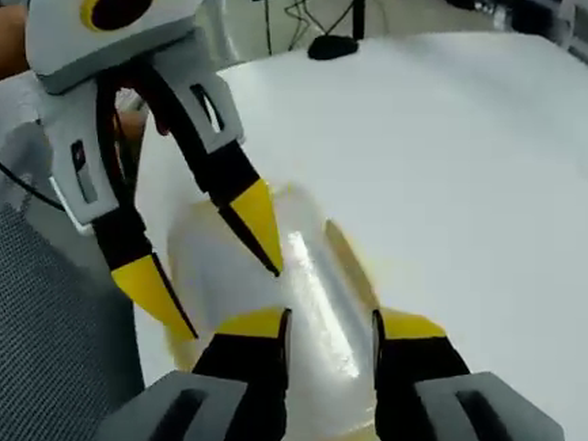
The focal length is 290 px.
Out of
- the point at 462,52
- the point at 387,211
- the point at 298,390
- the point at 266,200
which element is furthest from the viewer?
the point at 462,52

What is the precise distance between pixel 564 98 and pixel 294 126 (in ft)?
1.792

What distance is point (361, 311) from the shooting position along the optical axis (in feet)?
0.701

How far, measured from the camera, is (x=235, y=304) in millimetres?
231

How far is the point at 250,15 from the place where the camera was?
2087mm

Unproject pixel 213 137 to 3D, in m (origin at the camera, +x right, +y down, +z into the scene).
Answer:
(-0.037, -0.037, 0.124)

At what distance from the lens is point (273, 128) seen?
0.354 m

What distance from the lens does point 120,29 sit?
0.069m

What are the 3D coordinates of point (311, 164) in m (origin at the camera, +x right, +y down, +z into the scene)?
(0.019, -0.060, 0.307)

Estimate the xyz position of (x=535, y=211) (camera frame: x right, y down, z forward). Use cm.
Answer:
(25.9, -0.1, 23.0)

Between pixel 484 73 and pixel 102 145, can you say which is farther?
pixel 484 73

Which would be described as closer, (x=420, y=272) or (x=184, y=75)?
(x=184, y=75)

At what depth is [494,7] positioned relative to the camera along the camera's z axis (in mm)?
2538

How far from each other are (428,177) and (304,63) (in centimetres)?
32.3

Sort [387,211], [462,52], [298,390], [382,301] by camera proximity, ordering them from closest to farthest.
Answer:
[298,390]
[382,301]
[387,211]
[462,52]

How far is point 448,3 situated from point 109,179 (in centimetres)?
510.5

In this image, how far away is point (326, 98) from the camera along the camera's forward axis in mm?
379

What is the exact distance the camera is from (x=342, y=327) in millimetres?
209

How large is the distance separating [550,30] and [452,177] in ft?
14.303

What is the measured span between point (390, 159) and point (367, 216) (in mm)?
82

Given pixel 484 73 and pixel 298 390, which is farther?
pixel 484 73

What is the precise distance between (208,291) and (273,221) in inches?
5.30

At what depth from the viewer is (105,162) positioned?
10.2cm
